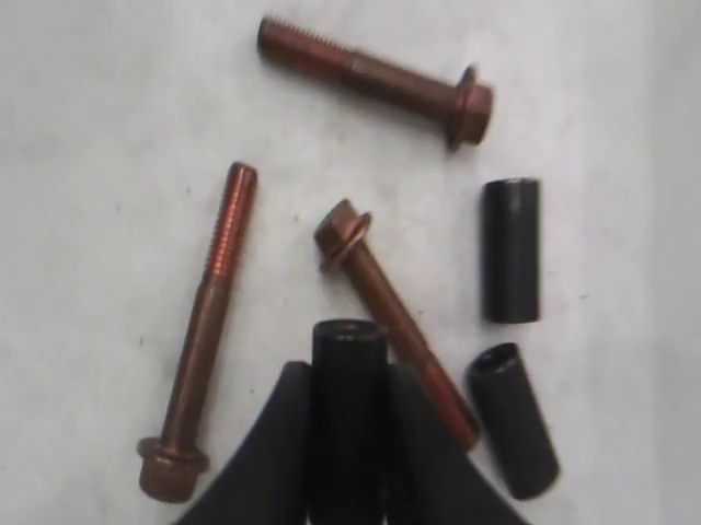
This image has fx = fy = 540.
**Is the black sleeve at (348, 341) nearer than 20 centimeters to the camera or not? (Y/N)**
Y.

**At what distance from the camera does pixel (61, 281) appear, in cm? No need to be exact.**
Approximately 15 centimeters.

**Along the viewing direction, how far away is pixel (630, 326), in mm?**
Approximately 176 millimeters.

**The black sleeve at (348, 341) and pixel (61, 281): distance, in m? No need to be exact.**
Approximately 0.09 meters.

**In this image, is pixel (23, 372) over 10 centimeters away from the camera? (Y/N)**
Y.

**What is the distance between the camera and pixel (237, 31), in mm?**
Approximately 150 millimeters.

